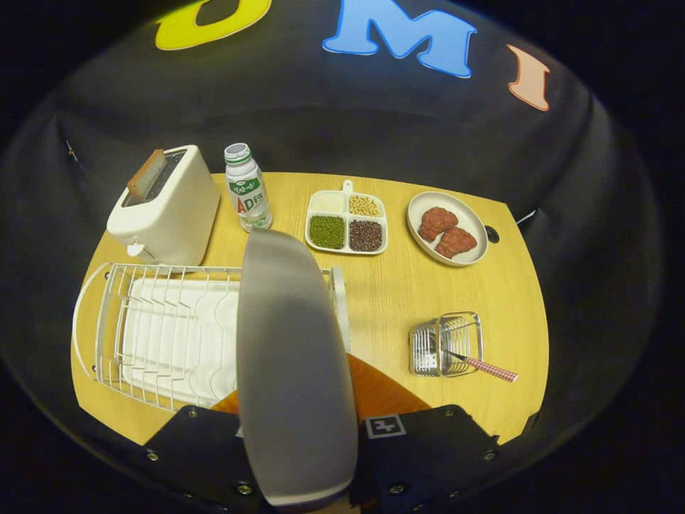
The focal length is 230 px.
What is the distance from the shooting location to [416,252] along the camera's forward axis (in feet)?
1.491

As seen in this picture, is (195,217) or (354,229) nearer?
(195,217)

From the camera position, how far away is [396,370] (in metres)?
0.322

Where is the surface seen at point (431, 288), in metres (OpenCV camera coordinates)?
(0.167, 0.066, 0.413)

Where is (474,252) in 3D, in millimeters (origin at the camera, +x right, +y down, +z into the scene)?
(293, -15, 458)

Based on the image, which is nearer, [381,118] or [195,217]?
[195,217]

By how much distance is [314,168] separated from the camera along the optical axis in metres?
0.595

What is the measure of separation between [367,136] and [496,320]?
1.851ft

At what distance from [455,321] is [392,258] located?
182mm

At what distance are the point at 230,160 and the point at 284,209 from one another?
0.204 m

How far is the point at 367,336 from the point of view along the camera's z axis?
0.349 meters

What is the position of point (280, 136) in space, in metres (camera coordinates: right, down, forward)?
(-0.143, -0.338, 0.485)

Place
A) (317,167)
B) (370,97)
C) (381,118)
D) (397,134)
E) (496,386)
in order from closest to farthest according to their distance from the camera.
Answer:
(496,386)
(370,97)
(381,118)
(397,134)
(317,167)

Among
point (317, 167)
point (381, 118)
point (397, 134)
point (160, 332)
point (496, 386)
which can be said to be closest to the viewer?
point (160, 332)

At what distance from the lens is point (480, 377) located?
320 mm

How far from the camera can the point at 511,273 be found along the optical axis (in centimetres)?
45.9

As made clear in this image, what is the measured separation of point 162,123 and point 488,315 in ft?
2.945

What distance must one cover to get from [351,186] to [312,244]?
19.1 centimetres

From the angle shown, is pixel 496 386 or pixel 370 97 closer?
pixel 496 386

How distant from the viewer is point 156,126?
346mm

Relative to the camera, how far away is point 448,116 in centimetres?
44.0

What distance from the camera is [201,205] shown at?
0.348 meters

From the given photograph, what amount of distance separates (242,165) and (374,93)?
1.199 ft
